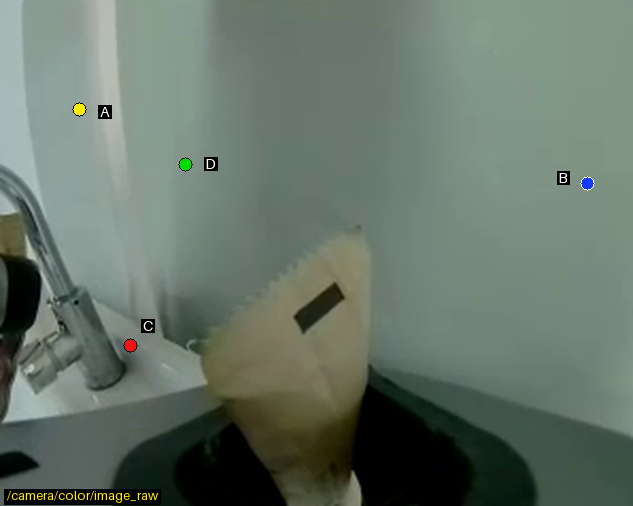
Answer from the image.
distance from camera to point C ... 341 mm
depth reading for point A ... 443 mm
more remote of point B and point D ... point D
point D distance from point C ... 245 mm
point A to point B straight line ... 686 mm
